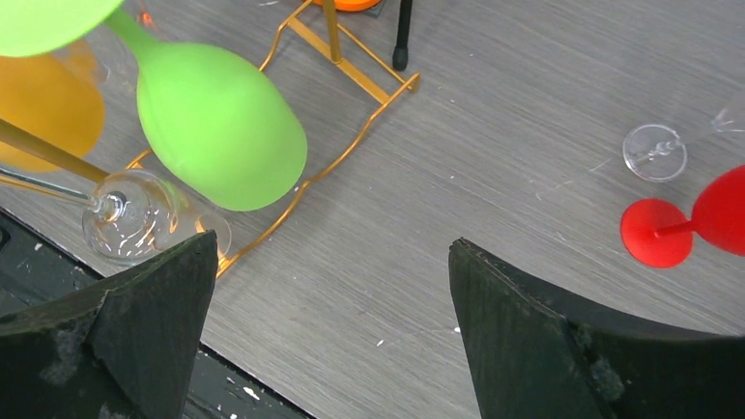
Suppose a depth-based mist overlay is applied to the picture. Which of the red goblet near (658, 230) or the stem near (120, 22) would be hidden more by the mist?
=> the red goblet
Of the left or right border of the picture, which does the stem near (120, 22) sit away from?
=> right
If this photo were printed on clear film and viewed from the back, would the stem near (120, 22) be on the left or right of the red goblet near (658, 230)?
=> right
